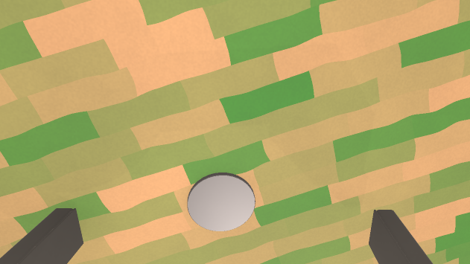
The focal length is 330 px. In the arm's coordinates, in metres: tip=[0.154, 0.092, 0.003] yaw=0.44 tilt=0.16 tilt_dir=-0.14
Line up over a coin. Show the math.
Coin: at (220, 201)
Going straight down, the gripper lands at: (226, 213)
Error right in the picture ≈ -0.002 m
Error up in the picture ≈ 0.005 m
Picture right, in the arm's axes = (cos(yaw), sin(yaw)) = (cos(0.44), sin(0.44)) = (0.905, 0.426)
Picture up, in the arm's axes = (-sin(yaw), cos(yaw)) = (-0.426, 0.905)
Move = error right × picture right + error up × picture up = -0.002 × (0.905, 0.426) + 0.005 × (-0.426, 0.905) = (-0.004, 0.004) m
New position = tip + move = (0.154, 0.092) + (-0.004, 0.004) = (0.150, 0.096) m
Distance to move = √((-0.004)² + 0.004²) = 0.006 m
Lined up to begin with (within 0.02 m)? 0.006 < 0.02, so yes
